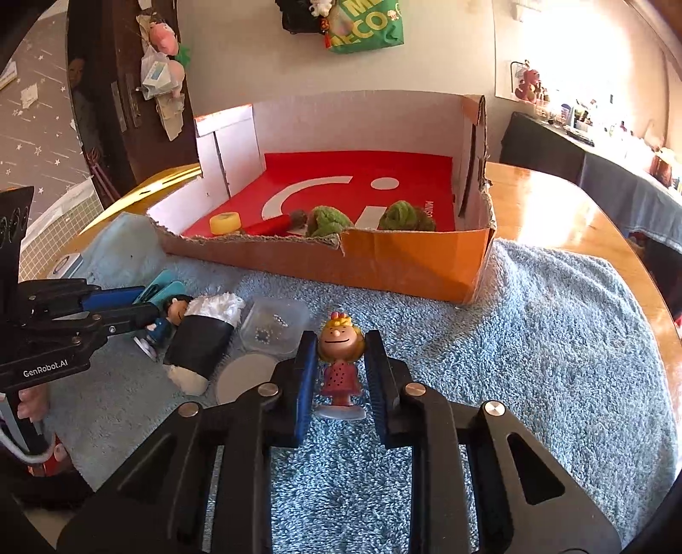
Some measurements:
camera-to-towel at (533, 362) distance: 10.9 cm
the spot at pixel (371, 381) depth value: 9.1 cm
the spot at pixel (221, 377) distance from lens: 11.4 cm
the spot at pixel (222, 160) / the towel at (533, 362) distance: 34.7 cm
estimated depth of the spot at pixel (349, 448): 9.4 cm
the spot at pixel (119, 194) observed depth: 93.1 cm
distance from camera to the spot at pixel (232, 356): 13.4 cm
